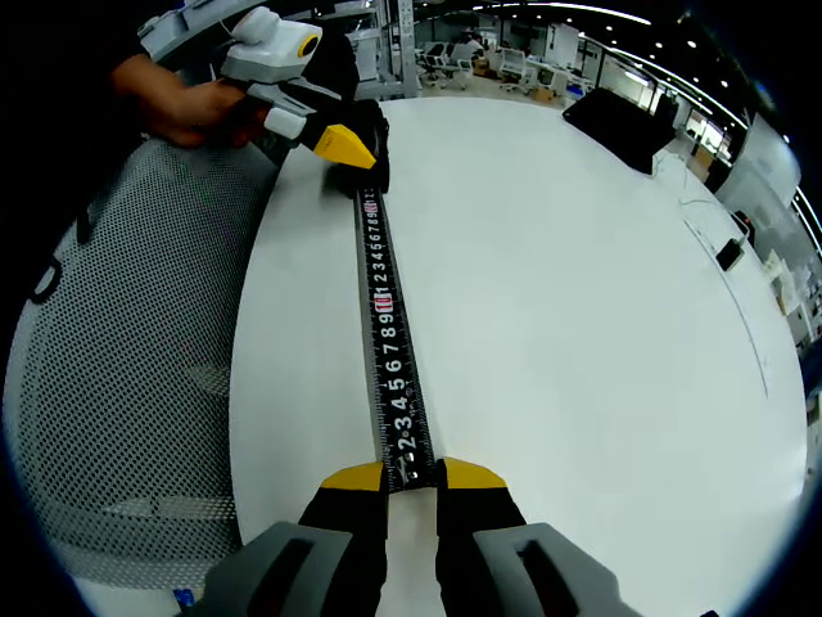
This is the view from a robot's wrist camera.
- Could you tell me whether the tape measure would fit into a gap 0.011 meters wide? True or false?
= False
